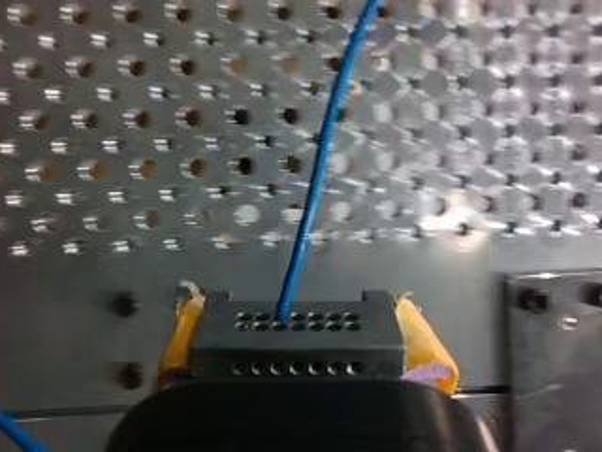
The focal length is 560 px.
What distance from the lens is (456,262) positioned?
0.241m

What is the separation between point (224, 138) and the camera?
22.9cm

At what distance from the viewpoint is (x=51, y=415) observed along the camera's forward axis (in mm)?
231

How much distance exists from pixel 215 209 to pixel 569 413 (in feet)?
0.570

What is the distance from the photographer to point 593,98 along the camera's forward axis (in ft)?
0.792

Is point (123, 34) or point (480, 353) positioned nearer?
point (123, 34)

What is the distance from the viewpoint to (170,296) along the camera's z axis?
23.2cm

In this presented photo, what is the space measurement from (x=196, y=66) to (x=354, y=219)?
89mm

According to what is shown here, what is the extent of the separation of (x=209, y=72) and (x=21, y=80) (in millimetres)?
73

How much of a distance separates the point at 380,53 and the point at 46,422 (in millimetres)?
204

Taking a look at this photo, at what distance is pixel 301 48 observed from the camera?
0.230 meters

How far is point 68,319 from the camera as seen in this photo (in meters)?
0.229

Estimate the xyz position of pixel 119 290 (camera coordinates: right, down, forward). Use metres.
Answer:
(-0.074, 0.027, 0.230)

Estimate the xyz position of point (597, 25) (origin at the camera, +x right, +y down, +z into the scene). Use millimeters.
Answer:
(122, -82, 239)

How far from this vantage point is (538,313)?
238 mm
